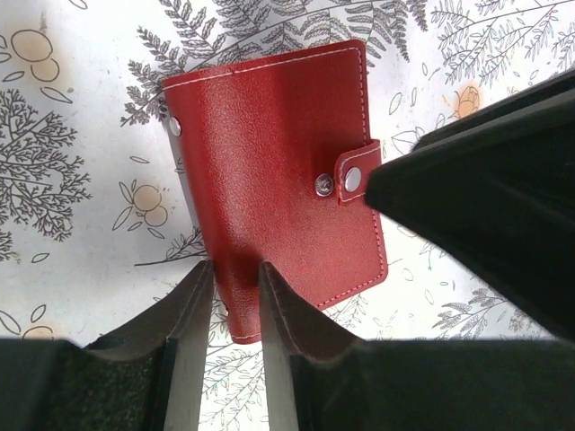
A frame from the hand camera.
Relative to my gripper, is the wallet on the left or the right?
(a) left
(b) right
(b) right
Distance from the jaw tips to the wallet along the approach axis?
(a) 3.3 centimetres
(b) 1.5 centimetres
(a) 3.3 centimetres
